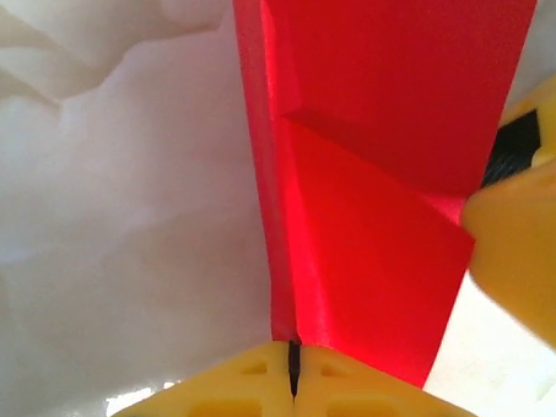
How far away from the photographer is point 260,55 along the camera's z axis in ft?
0.317

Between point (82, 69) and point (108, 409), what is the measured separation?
0.071 m

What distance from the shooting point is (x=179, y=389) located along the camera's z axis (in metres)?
0.074

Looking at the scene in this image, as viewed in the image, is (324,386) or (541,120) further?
(541,120)

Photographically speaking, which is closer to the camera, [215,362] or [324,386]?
[324,386]

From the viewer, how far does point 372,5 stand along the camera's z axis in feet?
0.324

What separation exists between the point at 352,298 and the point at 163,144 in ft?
0.178

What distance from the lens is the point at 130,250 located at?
0.100 m

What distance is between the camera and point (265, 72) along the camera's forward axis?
0.097m

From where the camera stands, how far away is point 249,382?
0.076 meters

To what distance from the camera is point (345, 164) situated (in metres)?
0.105

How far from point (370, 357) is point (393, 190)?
4.1 centimetres

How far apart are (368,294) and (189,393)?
0.051 meters

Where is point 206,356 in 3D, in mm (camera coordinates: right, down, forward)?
(-16, 33, 110)

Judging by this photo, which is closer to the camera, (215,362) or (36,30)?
(36,30)

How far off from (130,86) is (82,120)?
11 millimetres

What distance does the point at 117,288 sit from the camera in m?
0.101

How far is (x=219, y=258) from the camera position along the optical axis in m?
0.106

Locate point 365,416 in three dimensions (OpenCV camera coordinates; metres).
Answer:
(0.013, 0.031, 0.072)

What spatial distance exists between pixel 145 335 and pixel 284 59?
0.214ft

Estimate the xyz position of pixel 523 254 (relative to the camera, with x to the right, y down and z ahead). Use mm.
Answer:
(36, 7, 69)
